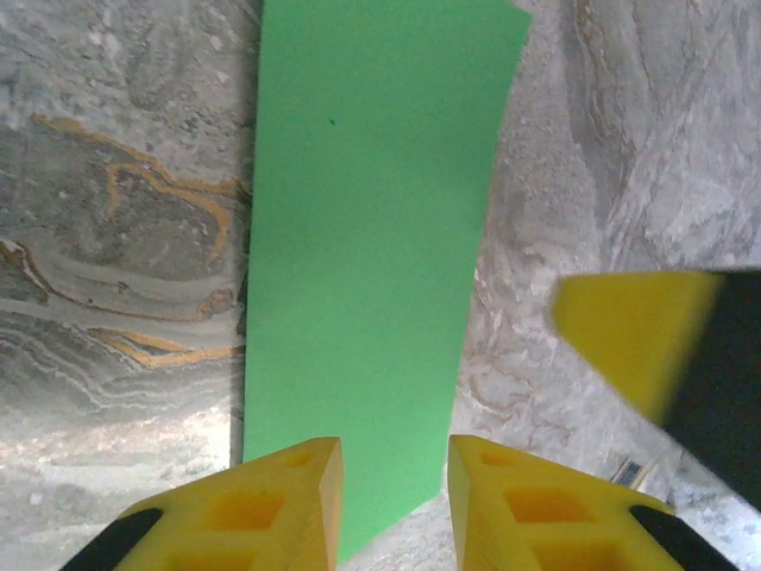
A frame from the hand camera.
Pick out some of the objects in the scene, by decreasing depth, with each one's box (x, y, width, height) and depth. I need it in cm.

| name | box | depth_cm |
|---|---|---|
| green foam sheet | [244, 0, 285, 559] | 13.7 |
| yellow and black object | [553, 269, 208, 240] | 10.3 |

